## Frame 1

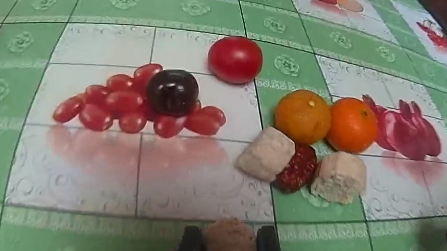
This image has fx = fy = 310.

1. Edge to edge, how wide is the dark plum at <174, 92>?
28 millimeters
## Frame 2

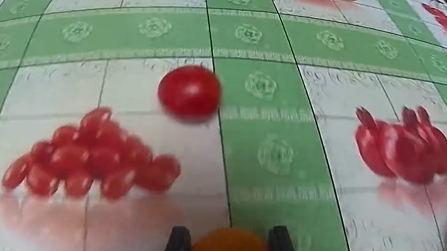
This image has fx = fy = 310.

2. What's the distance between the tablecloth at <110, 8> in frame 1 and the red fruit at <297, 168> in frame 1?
182 millimeters
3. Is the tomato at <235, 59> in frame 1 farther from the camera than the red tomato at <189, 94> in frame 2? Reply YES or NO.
YES
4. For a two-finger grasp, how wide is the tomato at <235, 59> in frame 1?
33 millimeters
